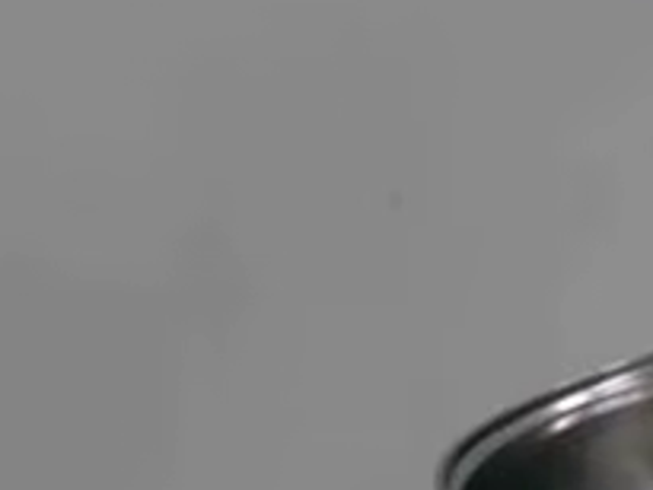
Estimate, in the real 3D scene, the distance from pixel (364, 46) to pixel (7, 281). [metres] 0.255 metres.
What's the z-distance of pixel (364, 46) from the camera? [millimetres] 645 millimetres.
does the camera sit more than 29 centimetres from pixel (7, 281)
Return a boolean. True
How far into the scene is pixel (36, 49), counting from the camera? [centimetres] 61.5 centimetres.
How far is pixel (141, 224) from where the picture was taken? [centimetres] 62.4 centimetres.
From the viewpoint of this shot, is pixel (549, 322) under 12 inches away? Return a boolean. False
